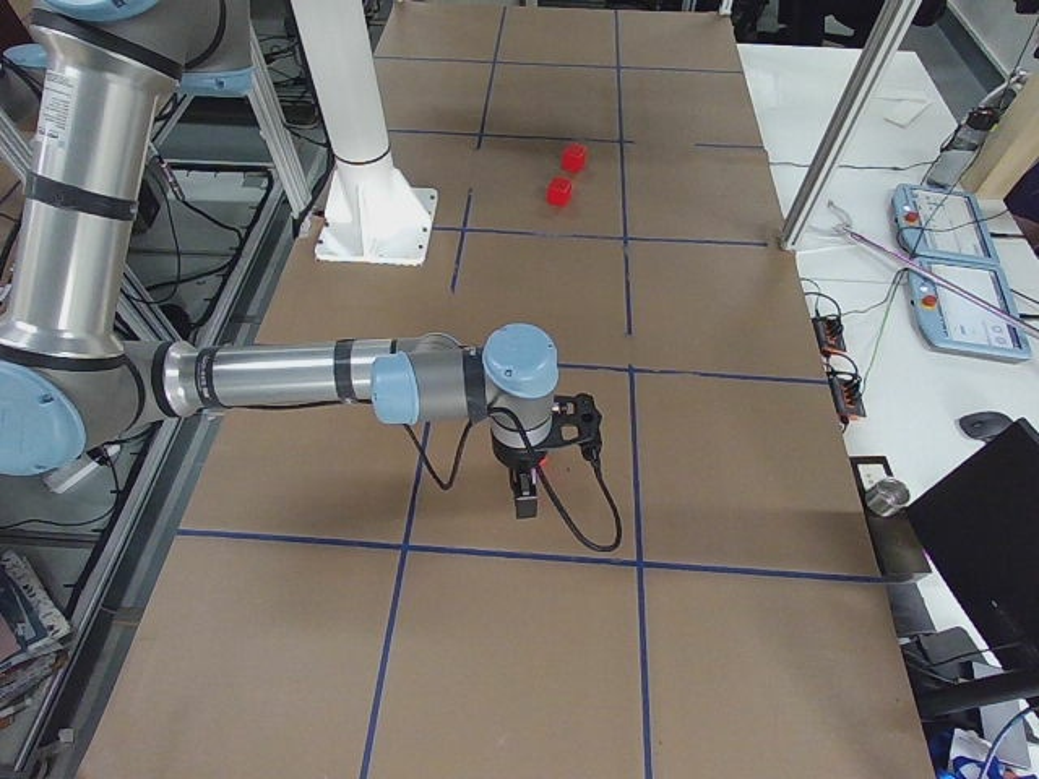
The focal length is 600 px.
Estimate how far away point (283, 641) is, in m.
0.937
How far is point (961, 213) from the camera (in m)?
1.747
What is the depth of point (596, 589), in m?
0.982
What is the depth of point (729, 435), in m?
1.152
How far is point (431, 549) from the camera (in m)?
1.025
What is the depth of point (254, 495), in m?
1.083
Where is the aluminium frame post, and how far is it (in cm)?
(880, 43), 104.6 cm
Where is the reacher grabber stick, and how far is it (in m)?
(848, 228), 1.648 m
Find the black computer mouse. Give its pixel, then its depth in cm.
(984, 426), 125.9 cm
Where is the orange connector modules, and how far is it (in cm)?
(844, 387), 129.3 cm
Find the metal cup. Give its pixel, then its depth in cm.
(883, 499), 108.4 cm
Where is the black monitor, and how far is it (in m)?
(979, 529), 0.856 m
